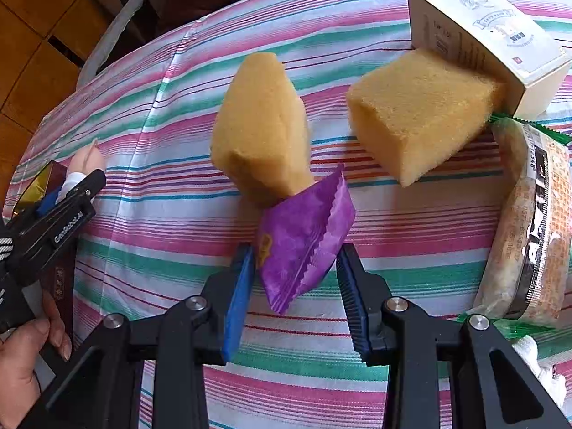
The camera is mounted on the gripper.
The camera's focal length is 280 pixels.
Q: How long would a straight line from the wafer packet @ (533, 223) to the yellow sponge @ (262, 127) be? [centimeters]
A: about 12.2 centimeters
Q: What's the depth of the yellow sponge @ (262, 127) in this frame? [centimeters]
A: about 11.2 centimeters
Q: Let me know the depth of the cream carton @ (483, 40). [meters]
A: about 0.103 meters
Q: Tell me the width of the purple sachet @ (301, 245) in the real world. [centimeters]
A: about 4.5 centimeters
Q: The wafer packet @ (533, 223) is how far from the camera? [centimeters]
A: about 8.3 centimeters
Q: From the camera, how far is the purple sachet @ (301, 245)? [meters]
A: about 0.100 meters
